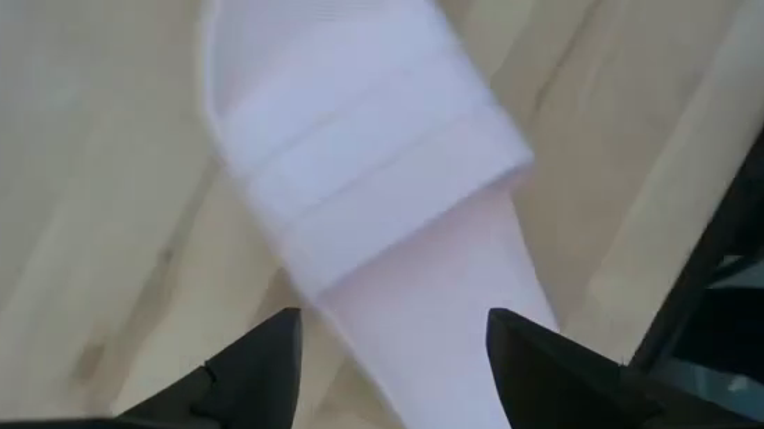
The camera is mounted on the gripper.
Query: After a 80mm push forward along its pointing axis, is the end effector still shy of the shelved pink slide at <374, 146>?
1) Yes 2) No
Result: 2) No
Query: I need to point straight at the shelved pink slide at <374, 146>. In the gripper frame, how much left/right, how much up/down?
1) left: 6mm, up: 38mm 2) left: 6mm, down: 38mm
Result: 1) left: 6mm, up: 38mm
